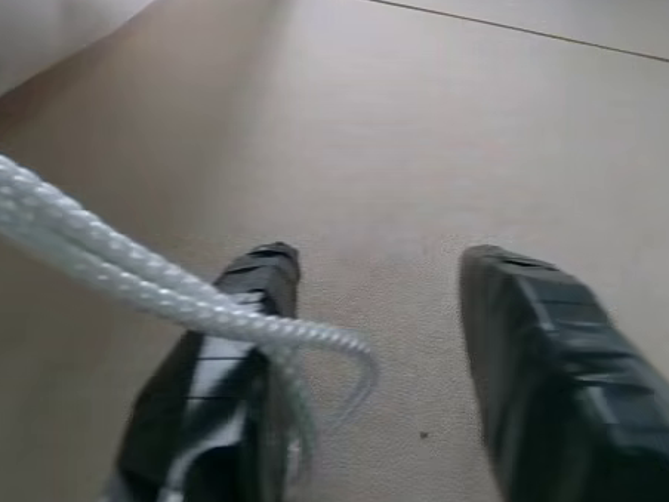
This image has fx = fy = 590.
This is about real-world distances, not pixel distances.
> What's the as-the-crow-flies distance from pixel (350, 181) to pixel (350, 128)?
0.020 metres
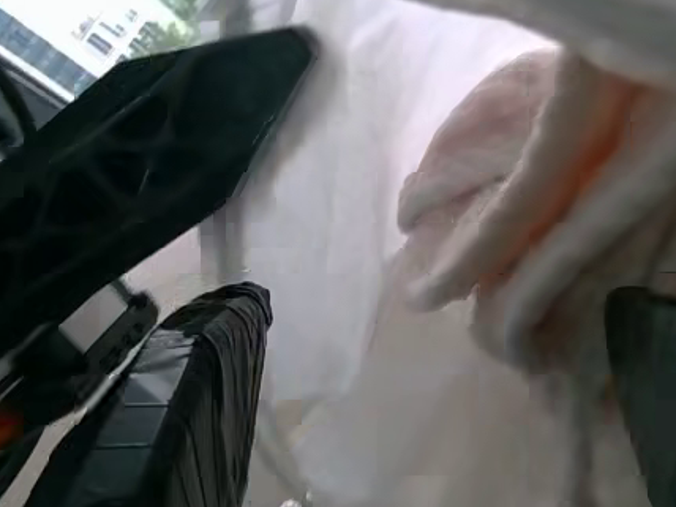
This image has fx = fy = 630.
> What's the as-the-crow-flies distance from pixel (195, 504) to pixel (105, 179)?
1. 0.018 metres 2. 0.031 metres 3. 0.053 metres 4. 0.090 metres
3
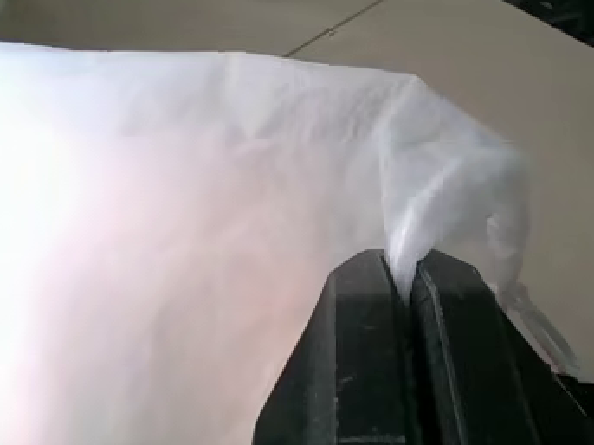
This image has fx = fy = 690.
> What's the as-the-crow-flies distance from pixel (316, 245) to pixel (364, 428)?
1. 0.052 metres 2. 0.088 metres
1
